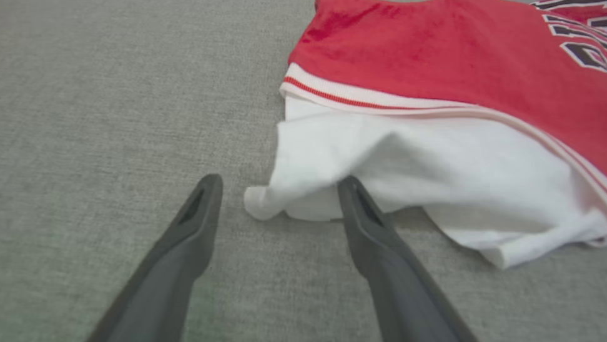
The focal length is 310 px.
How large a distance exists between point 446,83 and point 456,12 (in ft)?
0.170

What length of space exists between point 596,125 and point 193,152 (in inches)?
7.04

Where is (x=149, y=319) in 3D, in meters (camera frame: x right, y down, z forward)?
(-0.031, 0.030, 0.061)

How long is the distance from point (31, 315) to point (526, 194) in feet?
0.552

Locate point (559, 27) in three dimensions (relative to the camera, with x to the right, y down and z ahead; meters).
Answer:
(0.151, -0.084, 0.178)

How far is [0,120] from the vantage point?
0.133 metres

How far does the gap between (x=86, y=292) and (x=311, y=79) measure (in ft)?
0.406

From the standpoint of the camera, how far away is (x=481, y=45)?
0.527ft

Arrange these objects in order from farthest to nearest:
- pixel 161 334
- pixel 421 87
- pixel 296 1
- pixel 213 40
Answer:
pixel 296 1
pixel 213 40
pixel 421 87
pixel 161 334

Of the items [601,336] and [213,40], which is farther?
[213,40]

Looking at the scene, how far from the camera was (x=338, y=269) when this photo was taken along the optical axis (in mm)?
107

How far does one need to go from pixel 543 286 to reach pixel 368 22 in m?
0.140

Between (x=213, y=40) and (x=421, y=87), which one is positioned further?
(x=213, y=40)

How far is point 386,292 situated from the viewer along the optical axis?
0.070 meters

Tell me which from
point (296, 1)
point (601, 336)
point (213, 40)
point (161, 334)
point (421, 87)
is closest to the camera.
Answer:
point (161, 334)

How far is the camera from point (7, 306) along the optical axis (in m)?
0.091

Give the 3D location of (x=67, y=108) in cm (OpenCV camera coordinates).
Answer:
(-11.4, -3.0, 14.0)

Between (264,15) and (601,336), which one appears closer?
(601,336)

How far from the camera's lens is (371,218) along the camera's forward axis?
87mm

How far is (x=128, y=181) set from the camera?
11.9 centimetres

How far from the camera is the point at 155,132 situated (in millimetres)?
134

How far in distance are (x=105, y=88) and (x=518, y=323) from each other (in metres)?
0.202

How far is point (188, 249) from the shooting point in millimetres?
75
